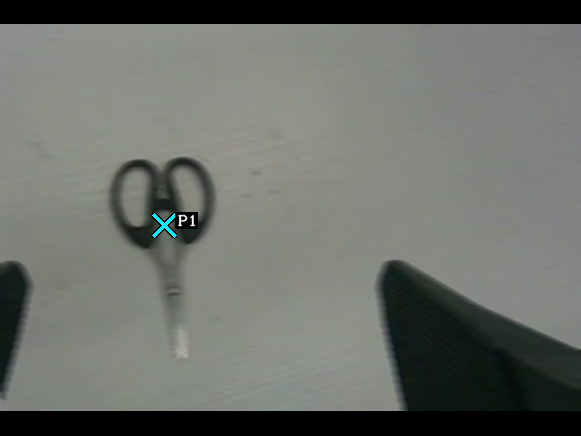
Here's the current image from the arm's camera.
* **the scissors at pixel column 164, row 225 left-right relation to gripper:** Left
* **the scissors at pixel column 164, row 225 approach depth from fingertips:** 5.6 inches
